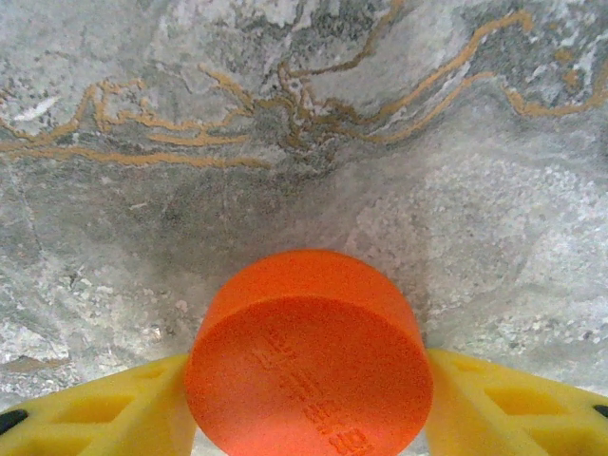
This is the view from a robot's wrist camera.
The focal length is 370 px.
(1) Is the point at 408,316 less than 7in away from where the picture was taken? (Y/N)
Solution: Y
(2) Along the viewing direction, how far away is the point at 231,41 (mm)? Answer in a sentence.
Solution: In camera coordinates, the point at 231,41 has a depth of 67mm.
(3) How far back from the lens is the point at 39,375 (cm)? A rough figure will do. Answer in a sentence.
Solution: Along the camera's viewing axis, the point at 39,375 is 10cm out.
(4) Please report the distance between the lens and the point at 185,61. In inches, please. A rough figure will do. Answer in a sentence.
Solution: Along the camera's viewing axis, the point at 185,61 is 3in out.
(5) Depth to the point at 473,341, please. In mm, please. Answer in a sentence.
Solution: Seen from the camera, the point at 473,341 lies at a depth of 90mm.
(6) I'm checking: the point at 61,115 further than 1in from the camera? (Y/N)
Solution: Y
